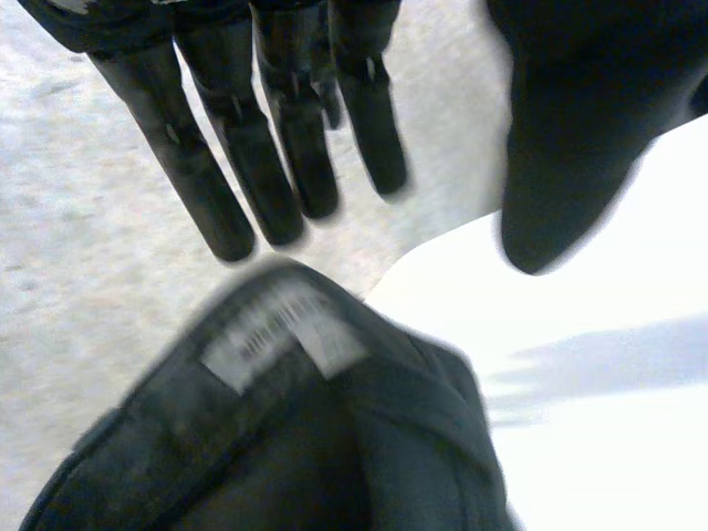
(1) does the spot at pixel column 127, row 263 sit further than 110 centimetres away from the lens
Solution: no
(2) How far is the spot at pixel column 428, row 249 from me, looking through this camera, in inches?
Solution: 34.4 inches
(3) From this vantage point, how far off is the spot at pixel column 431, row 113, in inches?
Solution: 40.5 inches
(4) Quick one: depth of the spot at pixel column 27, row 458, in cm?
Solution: 49.2 centimetres
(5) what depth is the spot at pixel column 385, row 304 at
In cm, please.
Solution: 75.1 centimetres
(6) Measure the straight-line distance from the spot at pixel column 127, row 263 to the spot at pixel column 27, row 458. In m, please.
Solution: 0.259 metres
